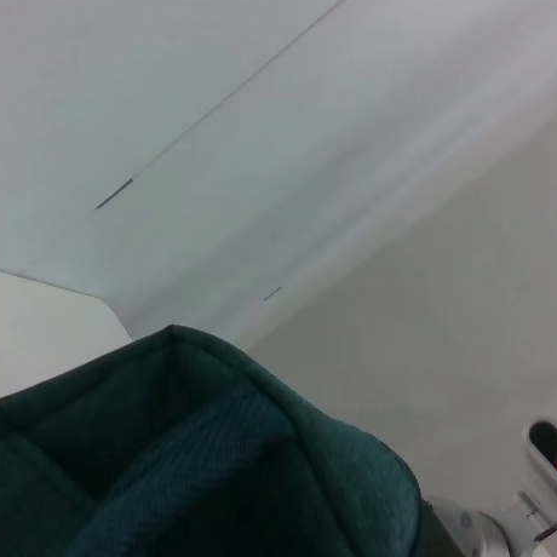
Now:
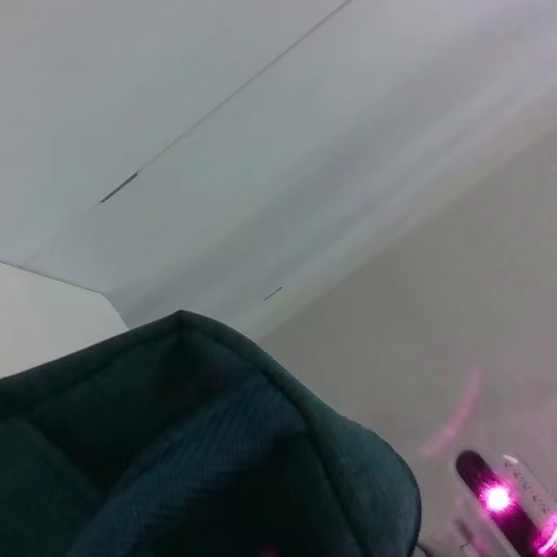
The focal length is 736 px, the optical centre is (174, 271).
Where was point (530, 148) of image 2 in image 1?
[526, 141]
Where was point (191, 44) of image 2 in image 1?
[183, 49]
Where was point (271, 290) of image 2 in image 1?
[271, 289]
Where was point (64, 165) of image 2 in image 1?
[59, 173]
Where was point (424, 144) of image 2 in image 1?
[419, 141]
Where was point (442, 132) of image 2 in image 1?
[437, 128]
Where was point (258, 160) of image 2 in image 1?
[253, 162]
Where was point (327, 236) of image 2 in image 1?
[325, 235]
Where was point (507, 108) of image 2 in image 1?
[502, 102]
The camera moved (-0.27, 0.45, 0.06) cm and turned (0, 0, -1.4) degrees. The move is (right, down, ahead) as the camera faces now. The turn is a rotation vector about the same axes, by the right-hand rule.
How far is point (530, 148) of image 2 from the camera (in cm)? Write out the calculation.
In image 1: (526, 141)
Lens distortion: small
Corrected for the turn = (526, 141) rotated by (0, 0, 1.4) degrees = (529, 150)
Disparity in y = 150 - 148 = 2 px, too small to triangulate
Estimated depth ≈ 152.2 cm
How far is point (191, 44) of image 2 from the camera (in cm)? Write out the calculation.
In image 1: (183, 49)
Lens distortion: small
Corrected for the turn = (183, 49) rotated by (0, 0, 1.4) degrees = (188, 49)
Disparity in y = 49 - 44 = 5 px, too small to triangulate
Estimated depth ≈ 54.8 cm
